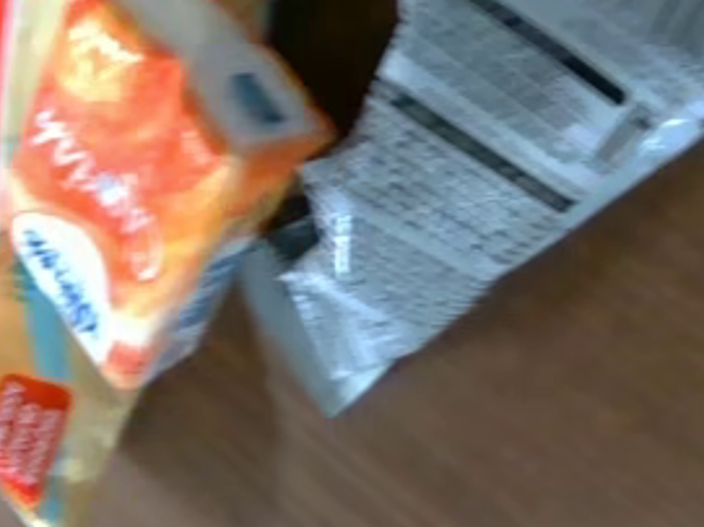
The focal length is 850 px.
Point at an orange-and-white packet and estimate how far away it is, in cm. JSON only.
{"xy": [175, 128], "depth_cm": 14.2}
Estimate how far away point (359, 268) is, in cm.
15.4
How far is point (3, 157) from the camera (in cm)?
20.3
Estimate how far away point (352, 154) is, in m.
0.14
